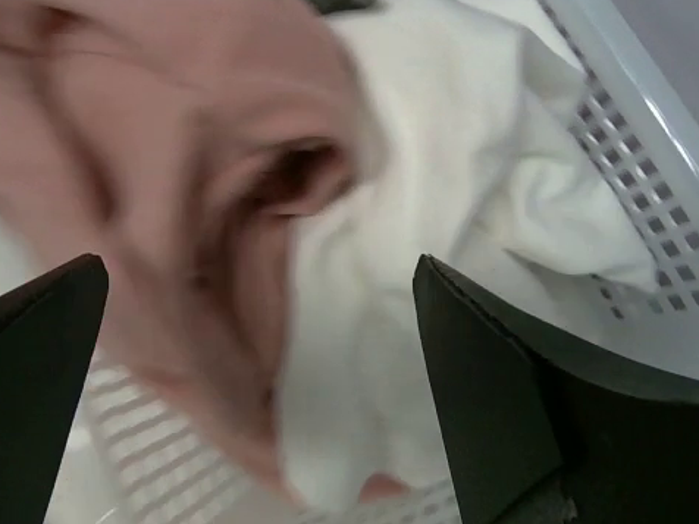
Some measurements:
Which thirds line would the white lattice basket at (636, 140) have to cross the centre of the frame to reach: right or left?
Left.
Which side edge of the image, right or left, would the dusty pink t-shirt at (151, 110) reach if pushed sideways along the longest route out?
Right.
